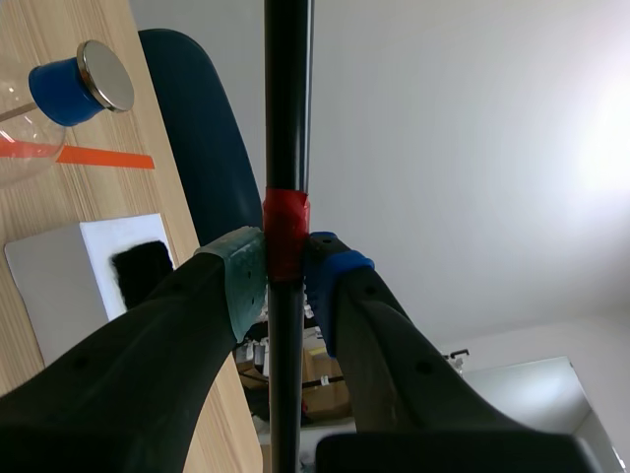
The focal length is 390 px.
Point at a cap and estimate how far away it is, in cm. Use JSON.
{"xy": [94, 78], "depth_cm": 23.8}
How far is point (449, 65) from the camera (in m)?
1.319
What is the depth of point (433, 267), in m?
2.058
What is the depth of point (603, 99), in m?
1.435
